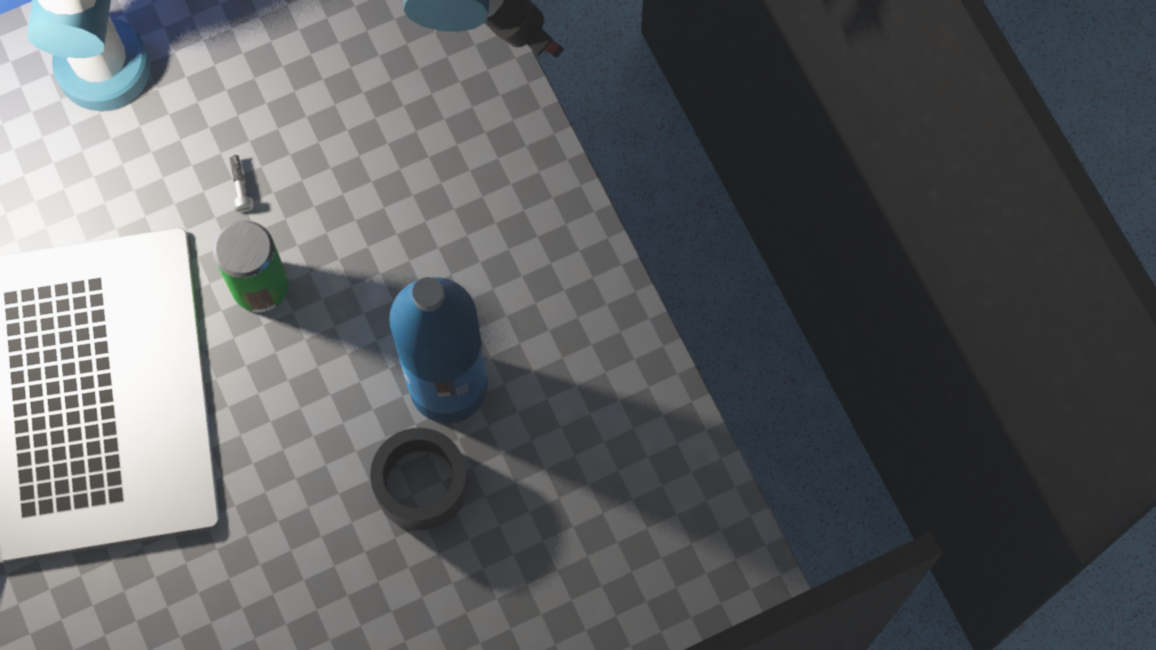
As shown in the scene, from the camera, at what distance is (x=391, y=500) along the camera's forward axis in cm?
215.8

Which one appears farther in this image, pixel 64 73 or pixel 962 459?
pixel 962 459

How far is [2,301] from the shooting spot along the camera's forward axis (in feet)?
7.447

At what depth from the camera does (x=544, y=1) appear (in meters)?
3.304

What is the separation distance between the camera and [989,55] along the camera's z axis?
1.952 m

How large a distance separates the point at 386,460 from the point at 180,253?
1.157ft

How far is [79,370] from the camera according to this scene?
2.242m

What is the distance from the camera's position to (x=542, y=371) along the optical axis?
2.254 metres

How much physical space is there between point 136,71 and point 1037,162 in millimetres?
1037

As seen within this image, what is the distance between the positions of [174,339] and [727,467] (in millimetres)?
631

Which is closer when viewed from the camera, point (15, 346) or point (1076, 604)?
point (15, 346)

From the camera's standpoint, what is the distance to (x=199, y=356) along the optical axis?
2.249 metres

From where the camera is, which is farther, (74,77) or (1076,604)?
(1076,604)

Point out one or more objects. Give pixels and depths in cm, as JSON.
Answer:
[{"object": "bottle", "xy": [440, 348], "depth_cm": 200.5}, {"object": "bolt", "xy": [239, 187], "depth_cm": 230.8}]

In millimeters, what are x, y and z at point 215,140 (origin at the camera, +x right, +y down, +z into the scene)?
(-421, -215, 2345)

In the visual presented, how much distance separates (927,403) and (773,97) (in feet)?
1.507

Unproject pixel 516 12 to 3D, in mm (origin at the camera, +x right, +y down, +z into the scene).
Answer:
(-64, -324, 2090)

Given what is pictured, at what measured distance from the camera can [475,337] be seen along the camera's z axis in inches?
80.36
